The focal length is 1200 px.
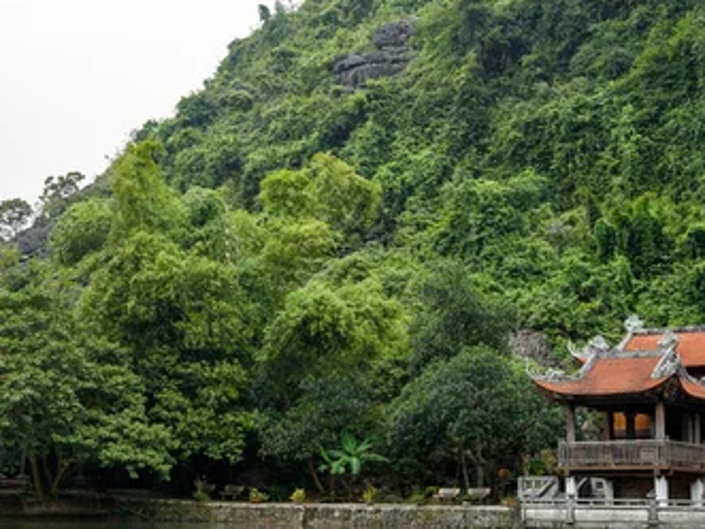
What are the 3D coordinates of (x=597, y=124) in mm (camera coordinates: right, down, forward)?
(14784, -8405, 72819)

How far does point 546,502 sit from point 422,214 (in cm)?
3699

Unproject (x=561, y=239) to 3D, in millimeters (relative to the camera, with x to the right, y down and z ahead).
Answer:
(11262, -1313, 64864)

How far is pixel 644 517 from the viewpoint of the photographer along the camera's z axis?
37.5 metres

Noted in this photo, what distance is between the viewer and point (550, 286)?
5908 cm

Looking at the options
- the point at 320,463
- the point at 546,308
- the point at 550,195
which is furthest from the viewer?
the point at 550,195

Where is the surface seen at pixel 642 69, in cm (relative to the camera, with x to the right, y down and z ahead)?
(1785, -1199, 7445)

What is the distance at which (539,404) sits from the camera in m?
42.2

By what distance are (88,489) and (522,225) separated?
94.2ft

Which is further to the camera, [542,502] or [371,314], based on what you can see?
[371,314]

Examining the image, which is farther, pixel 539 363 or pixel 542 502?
pixel 539 363

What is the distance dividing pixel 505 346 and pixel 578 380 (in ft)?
25.3

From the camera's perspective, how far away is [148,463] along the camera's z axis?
4356cm

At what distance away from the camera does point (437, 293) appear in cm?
4620

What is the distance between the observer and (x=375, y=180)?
3118 inches

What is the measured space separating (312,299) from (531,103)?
3634 cm

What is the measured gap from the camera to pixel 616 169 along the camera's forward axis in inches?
2737

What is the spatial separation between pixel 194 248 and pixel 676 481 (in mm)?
25815

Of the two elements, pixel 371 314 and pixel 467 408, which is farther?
pixel 371 314

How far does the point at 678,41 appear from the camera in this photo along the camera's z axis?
239 feet

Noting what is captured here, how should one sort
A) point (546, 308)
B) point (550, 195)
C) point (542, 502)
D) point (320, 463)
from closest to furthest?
1. point (542, 502)
2. point (320, 463)
3. point (546, 308)
4. point (550, 195)

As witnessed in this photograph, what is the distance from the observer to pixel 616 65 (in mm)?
77861

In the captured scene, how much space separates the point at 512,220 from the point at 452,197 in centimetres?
709
